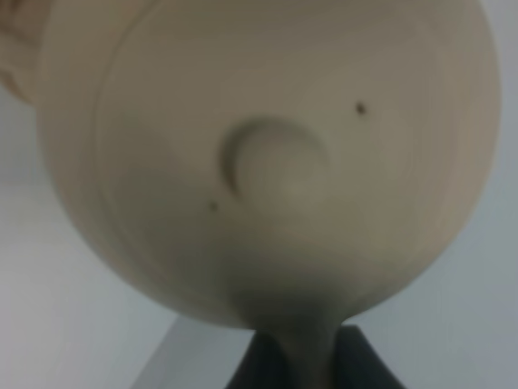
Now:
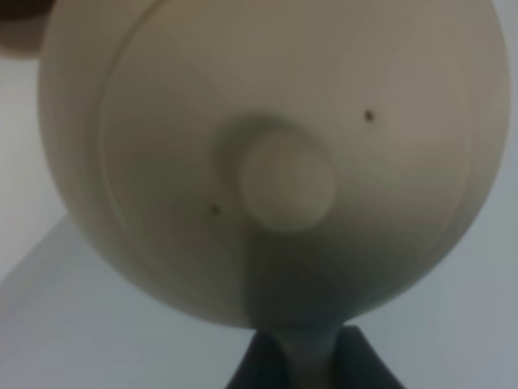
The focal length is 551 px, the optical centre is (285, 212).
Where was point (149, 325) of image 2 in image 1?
out of view
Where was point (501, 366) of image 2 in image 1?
out of view
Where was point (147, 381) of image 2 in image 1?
out of view
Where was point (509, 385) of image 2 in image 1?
out of view
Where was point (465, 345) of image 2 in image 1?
out of view
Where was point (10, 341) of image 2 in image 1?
out of view
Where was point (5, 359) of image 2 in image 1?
out of view
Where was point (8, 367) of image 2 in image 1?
out of view
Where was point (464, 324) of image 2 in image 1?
out of view
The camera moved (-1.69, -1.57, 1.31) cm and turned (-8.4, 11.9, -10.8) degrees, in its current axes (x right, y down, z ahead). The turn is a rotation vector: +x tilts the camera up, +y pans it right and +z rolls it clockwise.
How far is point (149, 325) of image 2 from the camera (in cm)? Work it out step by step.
Same point in image 1: out of view, so can't triangulate
Estimated depth ~ 40.8 cm
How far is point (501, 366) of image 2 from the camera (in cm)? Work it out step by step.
Same point in image 1: out of view, so can't triangulate
Estimated depth ~ 44.3 cm
